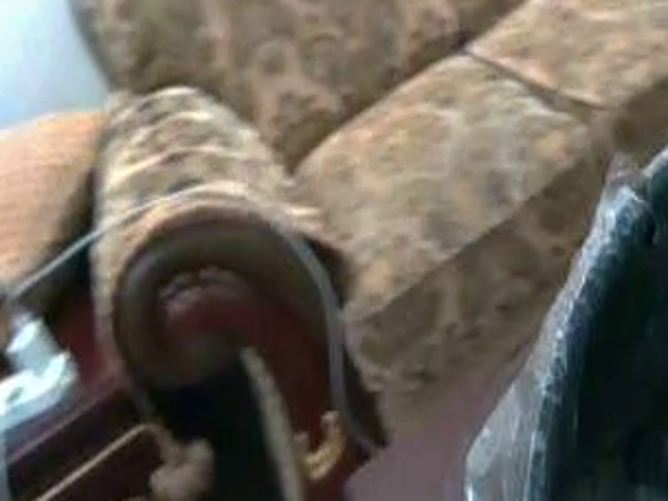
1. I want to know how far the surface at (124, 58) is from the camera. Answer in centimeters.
It's 165.6 centimeters away.
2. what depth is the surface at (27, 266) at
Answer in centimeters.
Roughly 142.7 centimeters.
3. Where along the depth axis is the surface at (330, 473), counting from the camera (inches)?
About 51.9 inches from the camera.
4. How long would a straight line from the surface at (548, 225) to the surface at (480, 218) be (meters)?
Estimated: 0.132 meters.
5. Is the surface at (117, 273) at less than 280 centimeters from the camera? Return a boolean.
true
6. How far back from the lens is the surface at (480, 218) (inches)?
49.2 inches or so.
